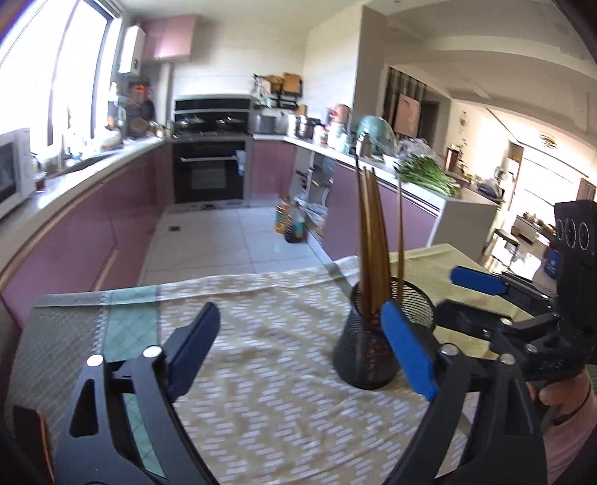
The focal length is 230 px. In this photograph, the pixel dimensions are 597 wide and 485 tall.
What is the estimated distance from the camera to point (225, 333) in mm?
255

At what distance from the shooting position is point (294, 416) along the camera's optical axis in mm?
174

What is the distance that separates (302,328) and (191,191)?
7.496 feet

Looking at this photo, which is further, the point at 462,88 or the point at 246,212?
the point at 462,88

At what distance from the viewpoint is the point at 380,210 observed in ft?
0.730

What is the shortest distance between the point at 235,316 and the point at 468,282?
271mm

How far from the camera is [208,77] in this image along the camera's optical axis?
79.51 inches

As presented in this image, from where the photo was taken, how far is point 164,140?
1739 mm

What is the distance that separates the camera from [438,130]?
3.573 meters

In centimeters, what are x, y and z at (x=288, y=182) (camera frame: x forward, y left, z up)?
(244.0, 13.4, 63.1)

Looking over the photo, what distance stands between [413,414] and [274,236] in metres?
1.871

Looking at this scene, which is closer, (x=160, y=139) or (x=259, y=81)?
(x=160, y=139)

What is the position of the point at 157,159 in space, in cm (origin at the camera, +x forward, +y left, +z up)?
(172.2, 131.7, 74.9)

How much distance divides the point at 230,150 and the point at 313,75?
131.8cm

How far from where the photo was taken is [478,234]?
0.895m

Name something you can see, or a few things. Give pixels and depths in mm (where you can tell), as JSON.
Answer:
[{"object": "cup", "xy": [369, 354], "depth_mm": 186}, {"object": "pink sleeve", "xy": [565, 440]}, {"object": "chopsticks", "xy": [369, 239], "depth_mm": 211}]

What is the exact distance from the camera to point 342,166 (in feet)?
4.323

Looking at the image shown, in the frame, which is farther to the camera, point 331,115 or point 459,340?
point 331,115
